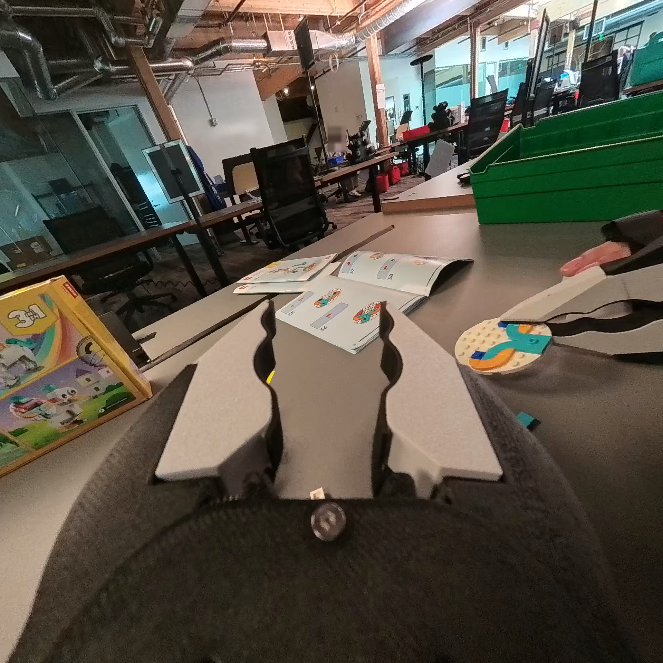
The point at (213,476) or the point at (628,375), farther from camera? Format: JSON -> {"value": "point at (628,375)"}
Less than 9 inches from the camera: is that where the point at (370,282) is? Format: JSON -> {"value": false}
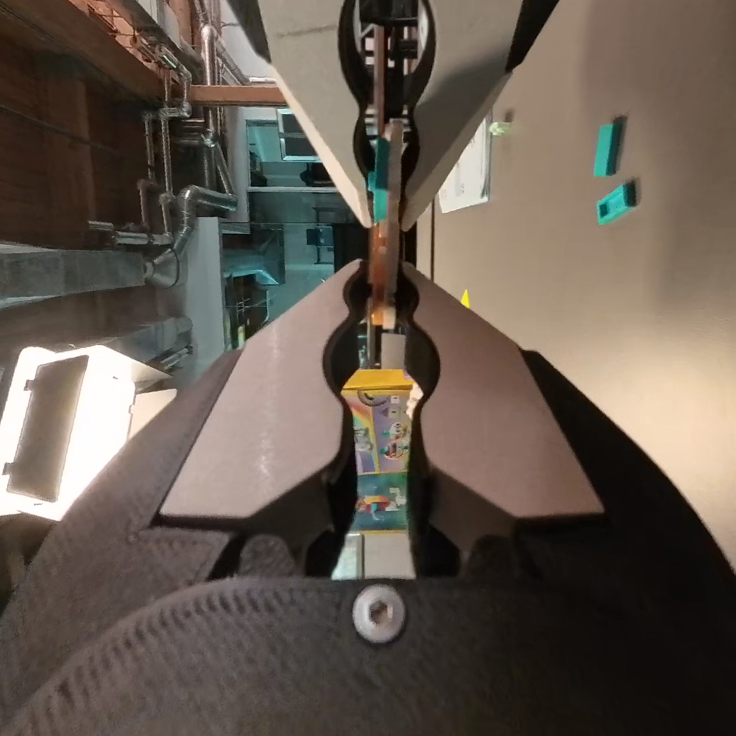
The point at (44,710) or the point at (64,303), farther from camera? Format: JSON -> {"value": "point at (64,303)"}
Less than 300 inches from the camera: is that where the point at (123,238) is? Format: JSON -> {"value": true}
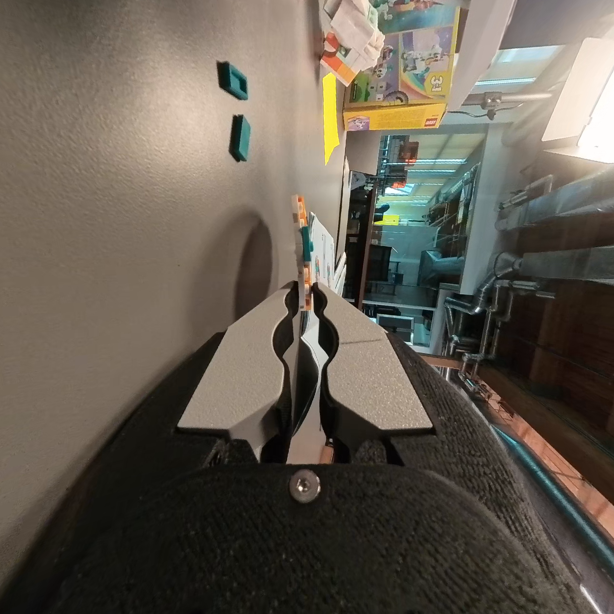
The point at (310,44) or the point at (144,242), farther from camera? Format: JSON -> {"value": "point at (310,44)"}
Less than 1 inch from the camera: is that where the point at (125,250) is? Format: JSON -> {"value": false}
